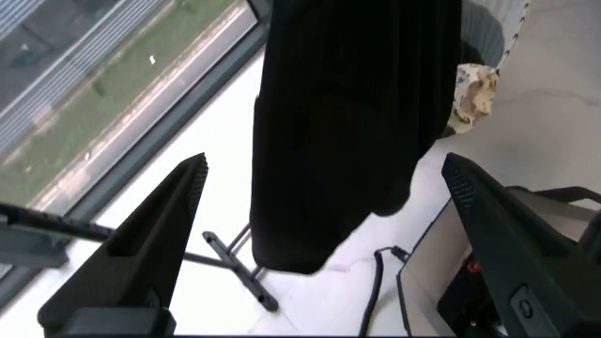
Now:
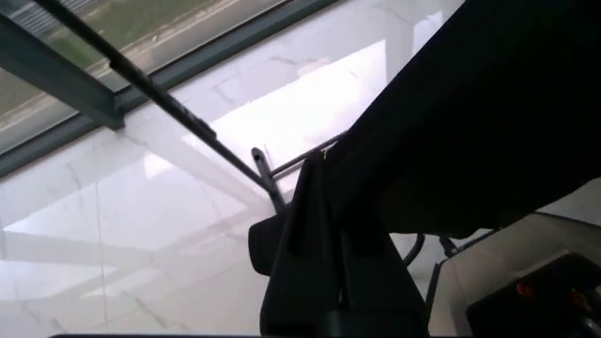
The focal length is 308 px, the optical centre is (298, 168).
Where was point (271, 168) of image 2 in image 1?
[226, 244]
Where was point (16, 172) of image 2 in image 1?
out of view
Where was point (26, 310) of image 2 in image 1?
out of view
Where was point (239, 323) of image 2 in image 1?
out of view
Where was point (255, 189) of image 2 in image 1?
[218, 270]
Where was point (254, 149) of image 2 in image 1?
[204, 233]
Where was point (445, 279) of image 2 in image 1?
[408, 286]
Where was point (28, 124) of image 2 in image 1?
out of view
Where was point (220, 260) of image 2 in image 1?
out of view
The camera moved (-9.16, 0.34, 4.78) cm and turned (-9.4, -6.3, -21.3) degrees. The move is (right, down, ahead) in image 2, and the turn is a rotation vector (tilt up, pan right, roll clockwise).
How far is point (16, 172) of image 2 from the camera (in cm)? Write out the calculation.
Same point in image 1: out of view, so can't triangulate
Depth by eye ≈ 143.9 cm
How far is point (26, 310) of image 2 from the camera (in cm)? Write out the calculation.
Same point in image 1: out of view, so can't triangulate
Depth by eye ≈ 119.6 cm
